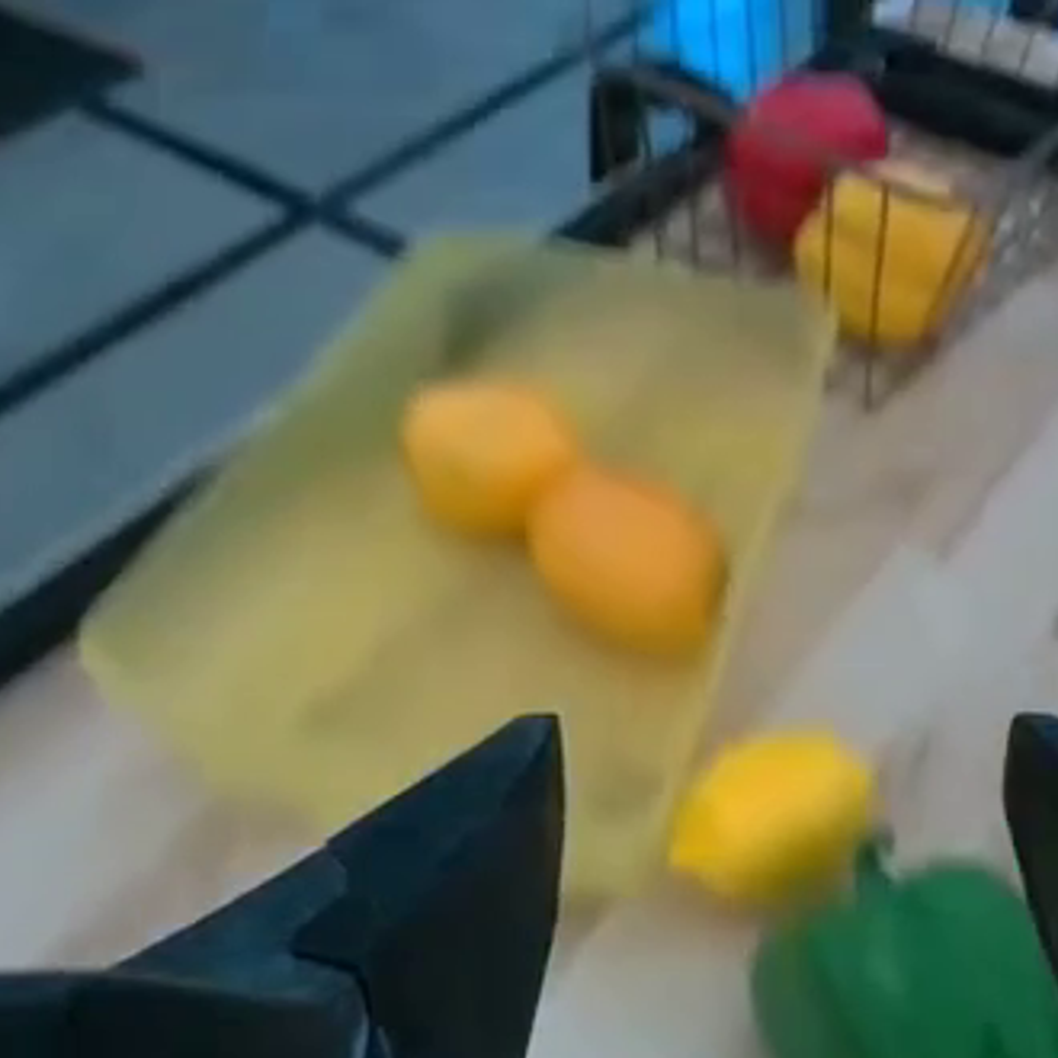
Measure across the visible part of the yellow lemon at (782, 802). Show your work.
Real size ≈ 5.9 cm
Edges: (725, 898), (824, 733)
Size in pixels = √((824 - 725)² + (898 - 733)²) = 192 px
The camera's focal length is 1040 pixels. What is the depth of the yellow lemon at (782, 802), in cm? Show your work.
Depth = focal length × real size / size in pixels = 1040 × 5.9 / 192 = 32.0 cm
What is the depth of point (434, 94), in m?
2.468
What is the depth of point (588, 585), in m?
0.369
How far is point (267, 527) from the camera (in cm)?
39.6
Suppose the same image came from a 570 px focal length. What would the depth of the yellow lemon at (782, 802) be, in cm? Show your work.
Depth = focal length × real size / size in pixels = 570 × 5.9 / 192 = 17.5 cm
